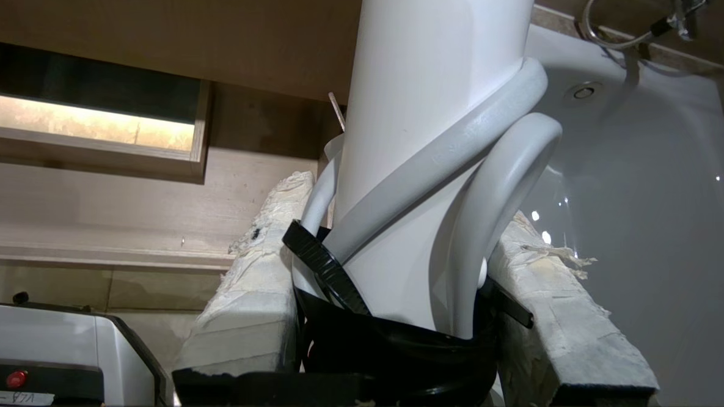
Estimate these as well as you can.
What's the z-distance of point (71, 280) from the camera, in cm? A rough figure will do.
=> I'd estimate 87 cm.
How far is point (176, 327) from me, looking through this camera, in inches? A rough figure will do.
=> About 36 in.
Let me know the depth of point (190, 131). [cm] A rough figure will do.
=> About 81 cm.
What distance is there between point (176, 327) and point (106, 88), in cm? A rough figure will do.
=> I get 55 cm.
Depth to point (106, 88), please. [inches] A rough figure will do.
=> The depth is 30 in.
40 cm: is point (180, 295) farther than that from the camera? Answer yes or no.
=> Yes.
